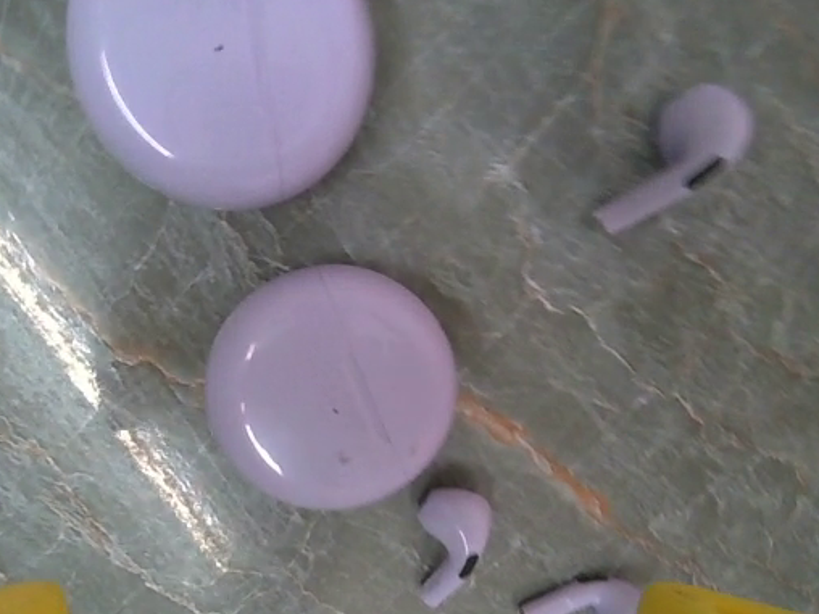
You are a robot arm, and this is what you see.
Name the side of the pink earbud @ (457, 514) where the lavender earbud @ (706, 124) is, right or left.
right
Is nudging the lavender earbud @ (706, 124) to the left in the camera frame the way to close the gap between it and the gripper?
yes
